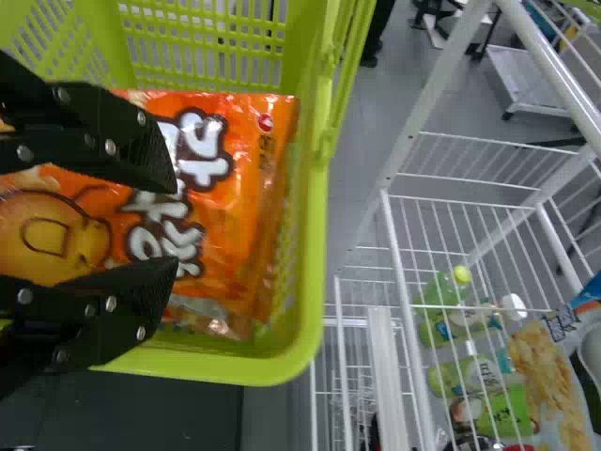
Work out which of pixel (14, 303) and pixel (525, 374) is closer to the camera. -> Pixel (14, 303)
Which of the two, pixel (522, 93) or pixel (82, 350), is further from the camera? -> Pixel (522, 93)
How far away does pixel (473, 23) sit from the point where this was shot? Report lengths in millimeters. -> About 334 millimeters
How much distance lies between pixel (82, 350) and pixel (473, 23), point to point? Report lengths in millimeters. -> About 384 millimeters
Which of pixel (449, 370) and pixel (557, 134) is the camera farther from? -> Pixel (557, 134)
